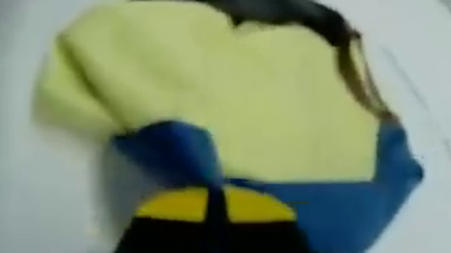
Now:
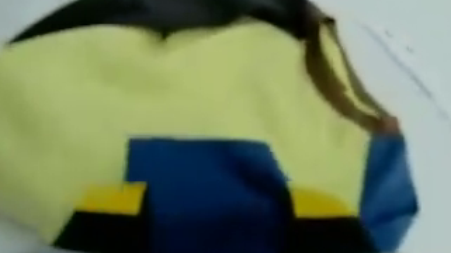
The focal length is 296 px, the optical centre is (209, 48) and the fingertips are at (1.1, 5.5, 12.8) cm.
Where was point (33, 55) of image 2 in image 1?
[146, 13]
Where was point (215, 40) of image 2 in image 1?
[274, 33]
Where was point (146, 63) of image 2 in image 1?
[228, 39]
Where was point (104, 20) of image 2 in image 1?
out of view
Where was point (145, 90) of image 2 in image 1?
[230, 58]
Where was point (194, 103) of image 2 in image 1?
[262, 75]
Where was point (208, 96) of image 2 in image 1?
[271, 72]
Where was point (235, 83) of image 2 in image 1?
[288, 68]
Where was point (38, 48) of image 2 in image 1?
[152, 8]
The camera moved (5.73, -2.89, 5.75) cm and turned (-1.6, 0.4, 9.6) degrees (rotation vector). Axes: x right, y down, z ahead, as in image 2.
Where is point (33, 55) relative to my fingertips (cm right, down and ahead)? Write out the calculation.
Match in image 1: (146, 13)
Lens distortion: too large to triangulate
Estimated depth: about 16.2 cm
Right of the camera: about -11.1 cm
Down from the camera: about 0.4 cm
From the fingertips = (right, down, depth) - fingertips = (-11.1, 0.4, 16.2) - (1.1, 5.5, 12.8) = (-12.2, -5.1, 3.4) cm
Would closing now pinch that exact spot? no
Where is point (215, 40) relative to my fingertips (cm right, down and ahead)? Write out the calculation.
Match in image 1: (274, 33)
Lens distortion: small
Corrected for the turn = (274, 33) rotated by (1.6, -0.4, -9.6) degrees = (268, 14)
Shift in x = 268 - 215 = 53 px
Pixels from centre = 268 - 209 = 59 px
Depth = (focal length * move right - pixels from centre * move ahead) / shift = (296 * 5.73 - 59 * 5.75) / 53 = (1696.08 - 339.25) / 53 = 1356.83 / 53 = 25.6 cm
Right of the camera = (x - centre x) * depth / focal length = (215 - 209) * 25.6 / 296 = 0.5 cm
Down from the camera = (y - centre y) * depth / focal length = (40 - 48) * 25.6 / 296 = -0.7 cm
From the fingertips = (right, down, depth) - fingertips = (0.5, -0.7, 25.6) - (1.1, 5.5, 12.8) = (-0.6, -6.2, 12.8) cm
Would closing now pinch that exact spot? no
